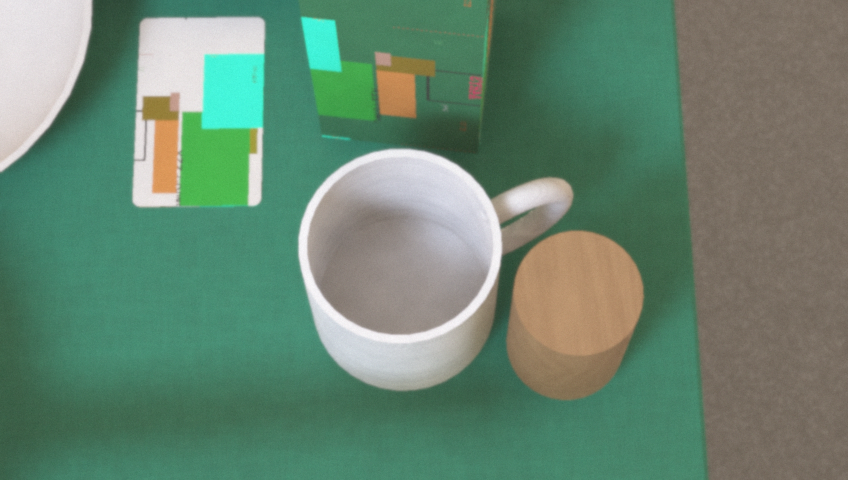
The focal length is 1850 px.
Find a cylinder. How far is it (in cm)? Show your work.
Position in the image: (572, 314)
Opposite edges: (513, 295), (631, 335)
Size in the image = √((631 − 513)² + (335 − 295)²) = 125 px
Real size ≈ 4.6 cm
Distance from the camera = focal length × real size / size in the image = 1850 × 4.6 / 125 = 68.1 cm
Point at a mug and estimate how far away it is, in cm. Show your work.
Position in the image: (412, 262)
Opposite edges: (317, 190), (495, 301)
Size in the image = √((495 − 317)² + (301 − 190)²) = 210 px
Real size ≈ 7.9 cm
Distance from the camera = focal length × real size / size in the image = 1850 × 7.9 / 210 = 69.6 cm
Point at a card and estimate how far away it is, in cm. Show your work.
Position in the image: (199, 112)
Opposite edges: (137, 110), (262, 113)
Size in the image = √((262 − 137)² + (113 − 110)²) = 125 px
Real size ≈ 5.4 cm
Distance from the camera = focal length × real size / size in the image = 1850 × 5.4 / 125 = 79.9 cm
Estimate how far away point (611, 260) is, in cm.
69.0
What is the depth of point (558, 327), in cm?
68.3
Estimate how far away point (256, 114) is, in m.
0.790
